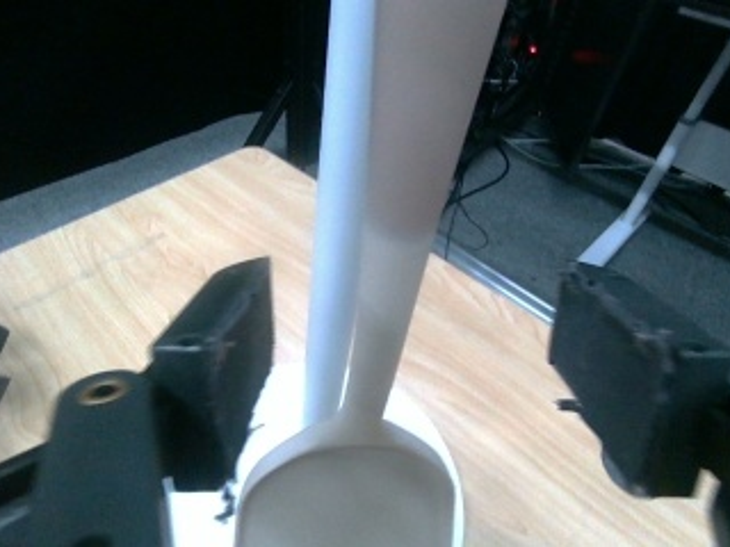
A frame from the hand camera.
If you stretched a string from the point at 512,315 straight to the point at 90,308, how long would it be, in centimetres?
39.3
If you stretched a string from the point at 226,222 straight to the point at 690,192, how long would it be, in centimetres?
179.3
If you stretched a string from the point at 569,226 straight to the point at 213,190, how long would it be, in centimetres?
130.9
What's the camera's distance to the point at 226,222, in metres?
0.544
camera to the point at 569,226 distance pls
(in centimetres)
158.9
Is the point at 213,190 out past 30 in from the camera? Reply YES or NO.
NO.
